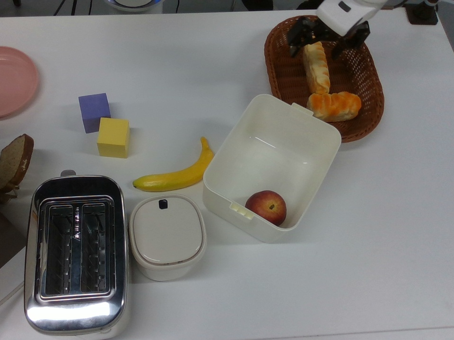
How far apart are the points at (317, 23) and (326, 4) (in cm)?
11.1
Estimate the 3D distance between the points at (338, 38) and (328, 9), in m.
0.141
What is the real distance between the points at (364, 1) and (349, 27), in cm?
4.6
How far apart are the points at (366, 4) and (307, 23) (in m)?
0.125
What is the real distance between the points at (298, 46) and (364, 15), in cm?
16.1
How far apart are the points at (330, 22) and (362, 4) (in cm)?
5.6
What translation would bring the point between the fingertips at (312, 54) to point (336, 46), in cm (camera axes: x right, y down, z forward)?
4.6, -1.3, -1.6
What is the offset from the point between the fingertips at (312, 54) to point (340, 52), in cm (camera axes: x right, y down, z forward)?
4.9, 0.3, -2.7
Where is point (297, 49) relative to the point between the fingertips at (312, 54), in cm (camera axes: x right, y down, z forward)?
-4.4, 0.0, -3.7
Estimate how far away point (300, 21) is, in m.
0.805
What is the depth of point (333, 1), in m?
0.695
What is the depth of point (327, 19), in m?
0.702
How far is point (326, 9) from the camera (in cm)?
69.6
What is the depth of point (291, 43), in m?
0.841
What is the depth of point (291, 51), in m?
0.878
